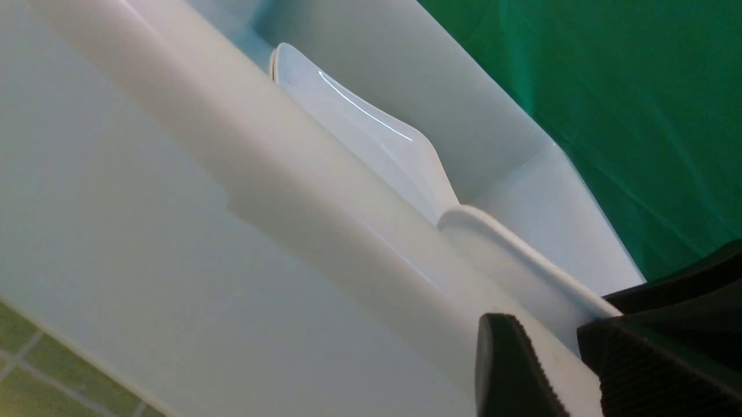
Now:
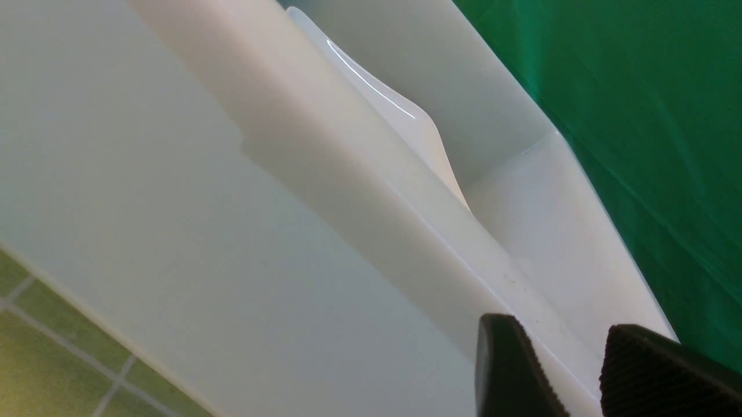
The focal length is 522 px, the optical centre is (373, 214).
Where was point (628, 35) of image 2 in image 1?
[616, 44]
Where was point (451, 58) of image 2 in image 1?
[443, 79]
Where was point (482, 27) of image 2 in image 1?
[472, 46]
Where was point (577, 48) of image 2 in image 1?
[567, 60]
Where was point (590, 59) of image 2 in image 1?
[581, 69]
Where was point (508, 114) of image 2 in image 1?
[503, 130]
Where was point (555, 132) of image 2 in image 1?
[552, 144]
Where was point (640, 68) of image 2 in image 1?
[632, 75]
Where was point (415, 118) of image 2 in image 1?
[412, 140]
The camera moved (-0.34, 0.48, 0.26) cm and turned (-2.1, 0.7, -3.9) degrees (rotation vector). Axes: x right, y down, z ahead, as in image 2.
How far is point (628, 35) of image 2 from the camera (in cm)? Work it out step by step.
In image 1: (616, 44)
Lens distortion: small
Without the rotation = (616, 44) rotated by (2.1, -0.7, 3.9) degrees = (623, 41)
Shift in y = 41 − 35 = 6 px, too small to triangulate
Depth by eye ≈ 57.5 cm
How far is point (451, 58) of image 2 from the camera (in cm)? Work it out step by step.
In image 1: (443, 79)
Lens distortion: small
Without the rotation = (443, 79) rotated by (2.1, -0.7, 3.9) degrees = (447, 64)
Shift in y = 64 − 58 = 6 px, too small to triangulate
Depth by eye ≈ 53.3 cm
